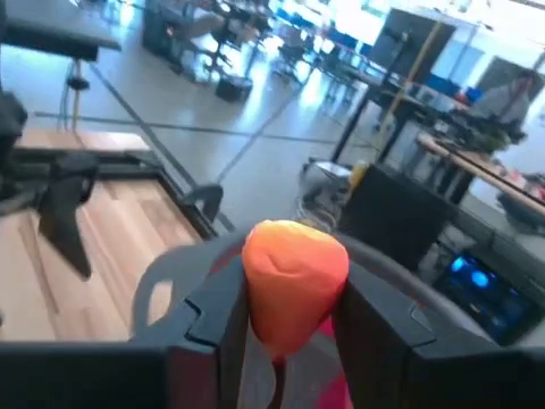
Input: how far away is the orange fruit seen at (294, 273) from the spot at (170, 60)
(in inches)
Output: Looks like 210.3in.
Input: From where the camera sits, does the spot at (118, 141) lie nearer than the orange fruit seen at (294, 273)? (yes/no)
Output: No.
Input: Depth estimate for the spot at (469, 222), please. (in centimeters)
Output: Approximately 235.0cm.
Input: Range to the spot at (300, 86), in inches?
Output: That's 216.3in.
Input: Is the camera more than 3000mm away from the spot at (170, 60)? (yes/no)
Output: Yes.
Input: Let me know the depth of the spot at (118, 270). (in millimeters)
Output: That's 482mm.
